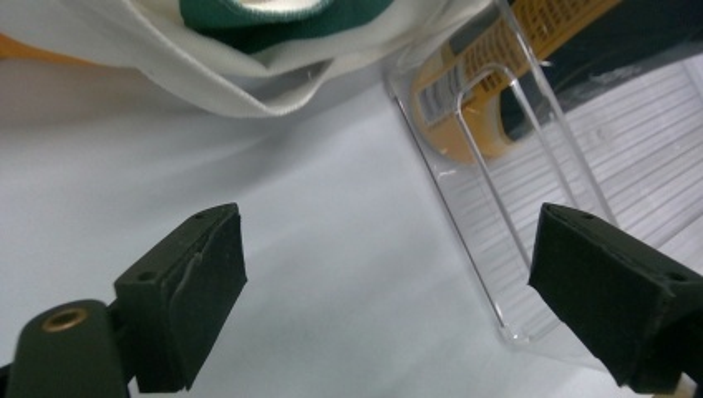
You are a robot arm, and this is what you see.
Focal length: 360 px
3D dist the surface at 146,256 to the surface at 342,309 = 9.5 cm
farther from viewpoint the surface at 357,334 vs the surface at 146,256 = the surface at 357,334
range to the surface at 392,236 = 16.4 cm
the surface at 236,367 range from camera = 13.4 cm
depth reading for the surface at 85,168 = 13.0 cm
